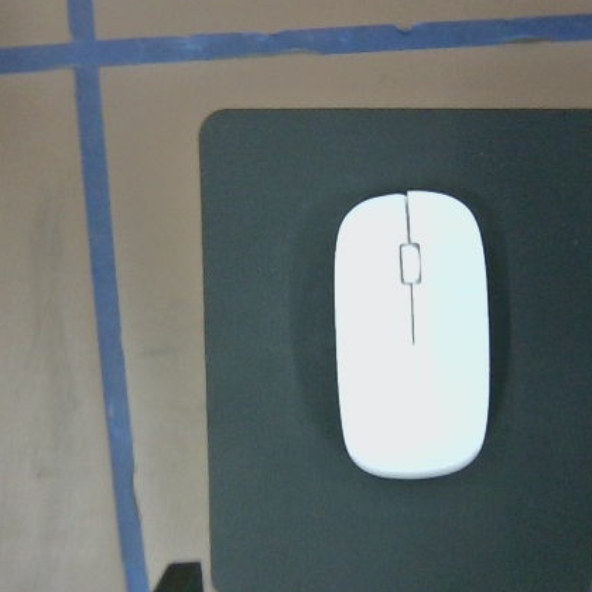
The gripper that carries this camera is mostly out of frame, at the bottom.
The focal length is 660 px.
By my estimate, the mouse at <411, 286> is 0.249 metres from the camera.
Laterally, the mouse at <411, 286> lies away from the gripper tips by 0.011 metres to the right.
